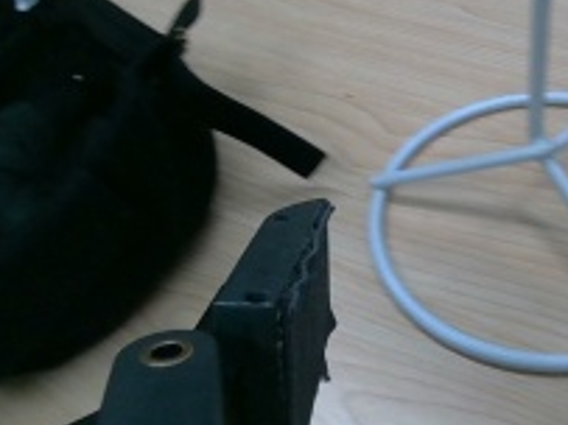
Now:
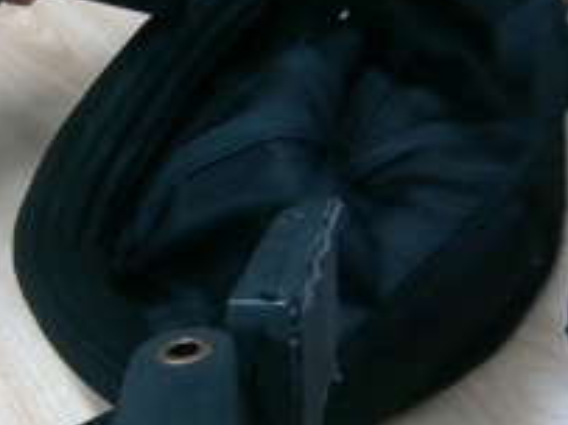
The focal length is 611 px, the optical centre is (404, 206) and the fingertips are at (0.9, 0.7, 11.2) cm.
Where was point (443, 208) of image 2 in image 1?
[120, 204]
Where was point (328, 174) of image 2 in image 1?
[29, 194]
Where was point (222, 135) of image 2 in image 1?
out of view
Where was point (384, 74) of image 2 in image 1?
[103, 117]
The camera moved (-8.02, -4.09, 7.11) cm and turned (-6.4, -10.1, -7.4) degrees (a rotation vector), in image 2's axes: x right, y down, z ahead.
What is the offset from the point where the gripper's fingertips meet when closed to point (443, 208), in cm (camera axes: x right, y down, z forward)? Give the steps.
In image 1: (120, 204)
Lens distortion: small
Corrected for the turn = (120, 204) rotated by (6.4, 10.1, 7.4) degrees = (247, 110)
Parallax in x = 247 − 443 = -196 px
Pixels from centre = 247 − 404 = -157 px
Depth = (focal length × move right − pixels from centre × move ahead) / parallax = (611 × (-8.02) − (-157) × 7.11) / (-196) = (-4900.22 − (-1116.27)) / (-196) = -3783.95 / (-196) = 19.3 cm
Right of the camera = (x − centre x) × depth / focal length = (443 − 404) × 19.3 / 611 = 1.2 cm
Down from the camera = (y − centre y) × depth / focal length = (208 − 206) × 19.3 / 611 = 0.1 cm
From the fingertips = (right, down, depth) − fingertips = (1.2, 0.1, 19.3) − (0.9, 0.7, 11.2) = (0.3, -0.6, 8.1) cm
Would the fingertips close on that exact spot? no
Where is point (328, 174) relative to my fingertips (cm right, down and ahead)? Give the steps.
In image 1: (29, 194)
Lens distortion: small
Corrected for the turn = (29, 194) rotated by (6.4, 10.1, 7.4) degrees = (169, 91)
Parallax in x = 169 − 328 = -159 px
Pixels from centre = 169 − 404 = -235 px
Depth = (focal length × move right − pixels from centre × move ahead) / parallax = (611 × (-8.02) − (-235) × 7.11) / (-159) = (-4900.22 − (-1670.85)) / (-159) = -3229.37 / (-159) = 20.3 cm
Right of the camera = (x − centre x) × depth / focal length = (328 − 404) × 20.3 / 611 = -2.5 cm
Down from the camera = (y − centre y) × depth / focal length = (174 − 206) × 20.3 / 611 = -1.1 cm
From the fingertips = (right, down, depth) − fingertips = (-2.5, -1.1, 20.3) − (0.9, 0.7, 11.2) = (-3.4, -1.8, 9.1) cm
Would the fingertips close on that exact spot? no
